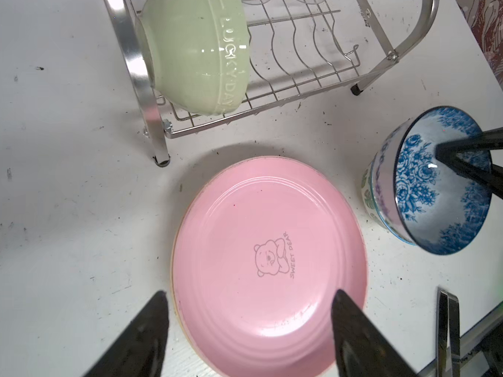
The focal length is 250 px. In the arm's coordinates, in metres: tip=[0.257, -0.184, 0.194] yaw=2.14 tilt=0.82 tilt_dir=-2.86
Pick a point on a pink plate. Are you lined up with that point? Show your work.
Pink plate: pixel (267, 250)
Spot straight below the gripper: (197, 268)
Offset right in the image ≈ 0.075 m
Offset up in the image ≈ 0.015 m
Image right, in the arm's axes = (cos(yaw), sin(yaw)) = (cos(2.14), sin(2.14)) = (-0.539, 0.842)
Image up, in the arm's axes = (-sin(yaw), cos(yaw)) = (-0.842, -0.539)
Move = offset right × image right + offset up × image up = 0.075 × (-0.539, 0.842) + 0.015 × (-0.842, -0.539) = (-0.053, 0.055) m
New position = tip + move = (0.257, -0.184) + (-0.053, 0.055) = (0.204, -0.129) m
Length of the move = √((-0.053)² + 0.055²) = 0.076 m
Lined up (within 0.02 m)? 0.076 ≥ 0.02, so no
